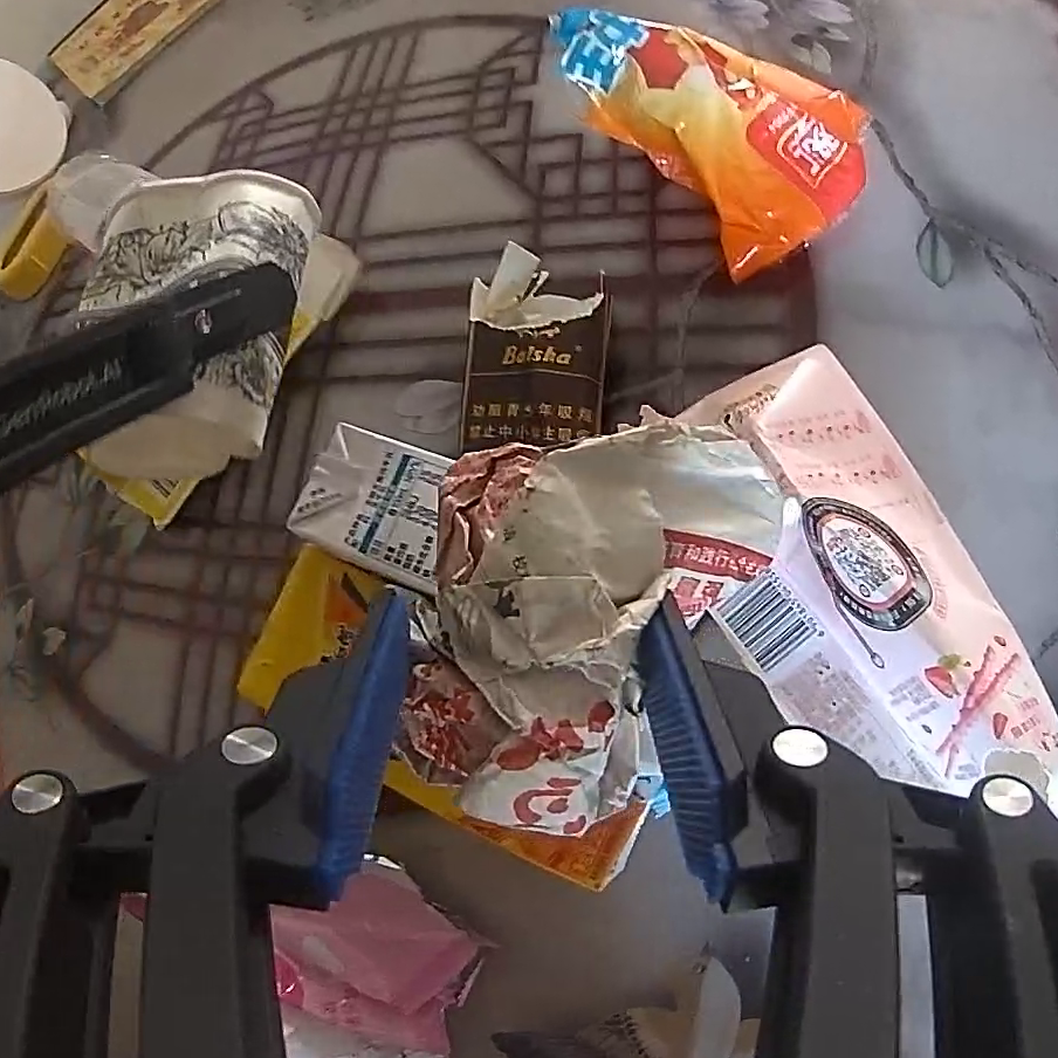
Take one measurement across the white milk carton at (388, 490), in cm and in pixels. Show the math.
True size ~ 3.9 cm
Opposite edges: (356, 565), (409, 443)
Size in pixels = sqrt((409 - 356)**2 + (565 - 443)**2) = 133 px
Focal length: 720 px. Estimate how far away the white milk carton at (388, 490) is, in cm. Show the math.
Distance from the camera = focal length * true size / size in pixels = 720 * 3.9 / 133 = 21.1 cm
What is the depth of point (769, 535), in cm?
13.0
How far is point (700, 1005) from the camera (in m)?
0.167
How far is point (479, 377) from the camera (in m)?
0.243
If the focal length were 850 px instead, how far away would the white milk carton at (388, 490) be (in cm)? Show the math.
Distance from the camera = focal length * true size / size in pixels = 850 * 3.9 / 133 = 24.9 cm
